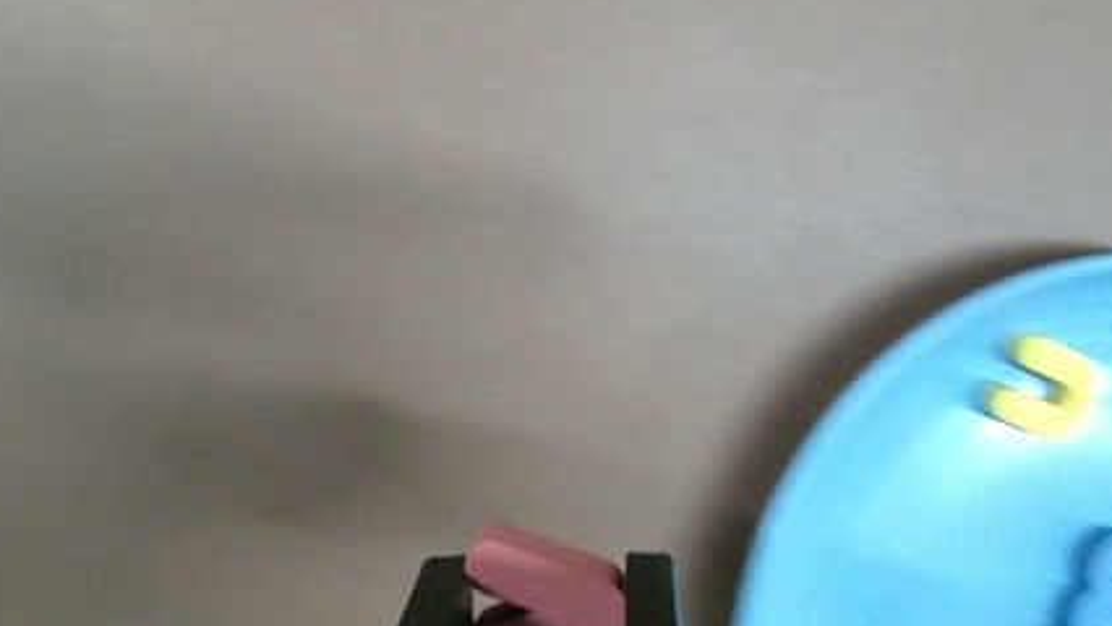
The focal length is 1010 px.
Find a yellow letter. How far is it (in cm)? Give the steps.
Location: (1076, 387)
Edges: (1025, 430), (1065, 346)
Apparent size = √((1065 − 1025)² + (430 − 346)²) = 93 px
Real size ≈ 2.3 cm
Distance = focal length × real size / apparent size = 1010 × 2.3 / 93 = 25.0 cm
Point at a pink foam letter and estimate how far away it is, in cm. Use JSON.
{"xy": [544, 585], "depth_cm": 14.8}
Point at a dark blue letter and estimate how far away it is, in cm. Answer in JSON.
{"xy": [1110, 601], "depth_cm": 25.5}
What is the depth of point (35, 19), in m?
0.232
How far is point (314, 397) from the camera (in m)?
0.242
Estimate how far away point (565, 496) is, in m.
0.249
